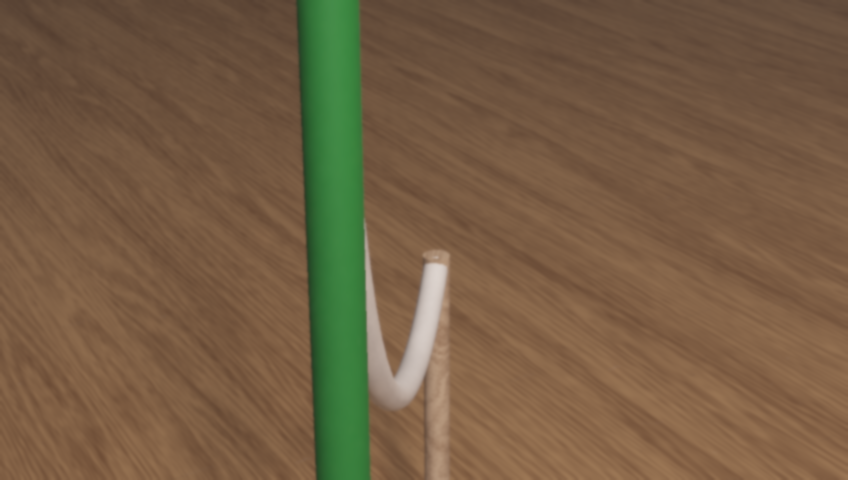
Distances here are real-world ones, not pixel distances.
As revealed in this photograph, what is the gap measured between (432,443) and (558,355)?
28.7cm

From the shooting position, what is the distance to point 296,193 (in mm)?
1318

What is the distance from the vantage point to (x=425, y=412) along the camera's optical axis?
749mm

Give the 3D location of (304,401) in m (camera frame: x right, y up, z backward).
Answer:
(-0.079, -0.107, -0.965)

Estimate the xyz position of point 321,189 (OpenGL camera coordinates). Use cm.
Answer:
(-3.1, 1.5, -44.8)

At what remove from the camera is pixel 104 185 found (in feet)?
4.395

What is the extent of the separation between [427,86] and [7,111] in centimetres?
45.2

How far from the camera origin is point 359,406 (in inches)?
18.88

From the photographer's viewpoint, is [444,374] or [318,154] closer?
[318,154]

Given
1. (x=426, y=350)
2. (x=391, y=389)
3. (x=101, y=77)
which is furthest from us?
(x=101, y=77)

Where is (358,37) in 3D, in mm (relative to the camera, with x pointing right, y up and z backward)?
(-20, 60, -435)

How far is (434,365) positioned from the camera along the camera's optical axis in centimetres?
73.4

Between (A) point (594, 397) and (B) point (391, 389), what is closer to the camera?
(B) point (391, 389)

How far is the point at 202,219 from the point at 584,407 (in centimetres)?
44.5

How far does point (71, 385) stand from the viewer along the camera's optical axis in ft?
3.240

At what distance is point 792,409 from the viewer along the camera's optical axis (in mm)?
951

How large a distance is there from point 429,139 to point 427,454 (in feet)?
2.386

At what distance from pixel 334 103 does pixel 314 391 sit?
0.331ft

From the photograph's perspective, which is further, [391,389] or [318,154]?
[391,389]

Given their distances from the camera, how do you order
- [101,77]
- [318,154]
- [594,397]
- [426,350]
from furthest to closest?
[101,77], [594,397], [426,350], [318,154]

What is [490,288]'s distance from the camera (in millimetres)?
1127

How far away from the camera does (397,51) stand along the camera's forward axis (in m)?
1.752
